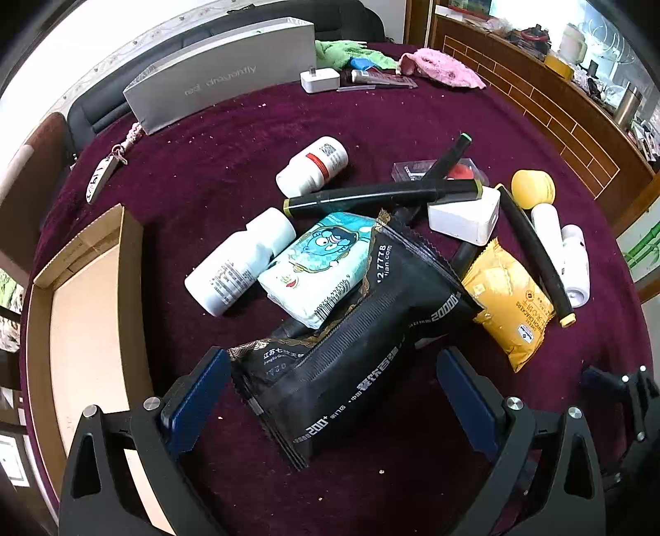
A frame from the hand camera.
What's the length of the vector from the white tissue pack at pixel x=322, y=268 to the yellow snack packet at pixel x=507, y=297, in centimetres?
approximately 12.1cm
I need the actual distance from the black foil pouch at pixel x=363, y=346 to the white charger block at pixel x=463, y=218, not the on-screen one. Measure in centimetres.
approximately 11.2cm
What is the true length of the white tissue pack at pixel x=322, y=268, not its size in pixels, in centimetres?
approximately 7.7cm
Which one is closer to the lens, the white charger block at pixel x=463, y=218 or the black foil pouch at pixel x=363, y=346, in this image?
the black foil pouch
